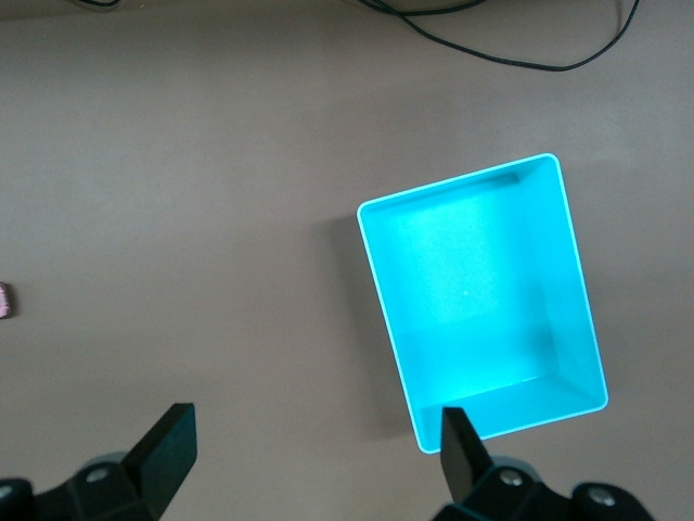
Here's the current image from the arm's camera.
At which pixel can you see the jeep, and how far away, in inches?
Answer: Jeep not visible.
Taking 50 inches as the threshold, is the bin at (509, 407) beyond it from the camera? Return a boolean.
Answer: False
